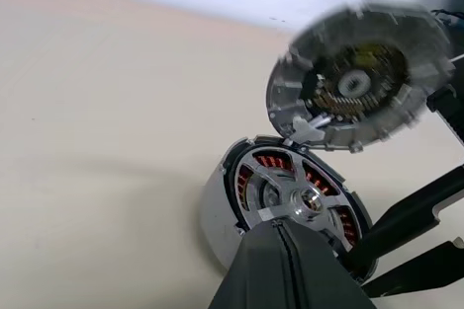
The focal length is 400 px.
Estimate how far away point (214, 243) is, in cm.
17.9
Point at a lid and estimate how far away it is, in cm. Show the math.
Location: (356, 77)
Edge pixels: (276, 129), (438, 22)
Apparent size = √((438 − 276)² + (129 − 22)²) = 194 px
Real size ≈ 8.3 cm
Distance = focal length × real size / apparent size = 400 × 8.3 / 194 = 17.1 cm
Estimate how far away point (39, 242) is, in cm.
16.4
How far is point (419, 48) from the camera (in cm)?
14.4
